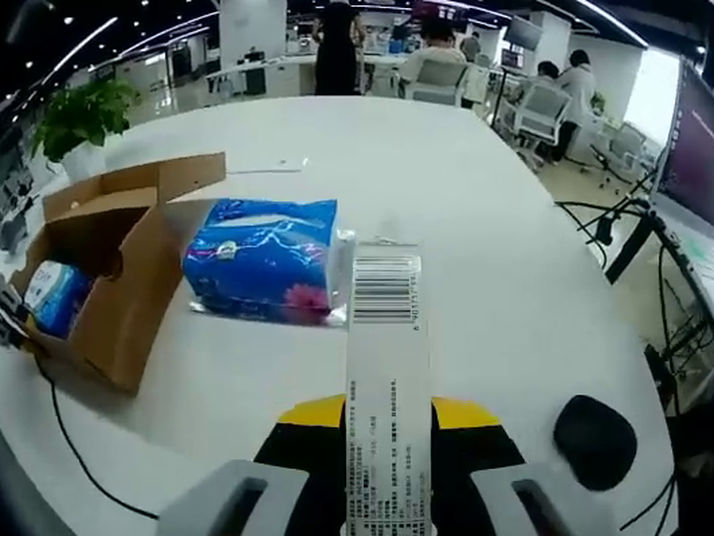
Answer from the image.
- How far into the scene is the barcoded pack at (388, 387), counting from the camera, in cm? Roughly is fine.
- Approx. 8 cm.
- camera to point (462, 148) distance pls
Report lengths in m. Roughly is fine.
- Approx. 0.54 m.
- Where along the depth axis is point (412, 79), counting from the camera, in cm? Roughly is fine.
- Approx. 183 cm.
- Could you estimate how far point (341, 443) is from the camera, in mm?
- Approx. 74 mm.
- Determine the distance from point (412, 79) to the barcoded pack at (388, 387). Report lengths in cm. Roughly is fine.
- Approx. 234 cm.
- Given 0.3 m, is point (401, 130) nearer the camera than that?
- No.
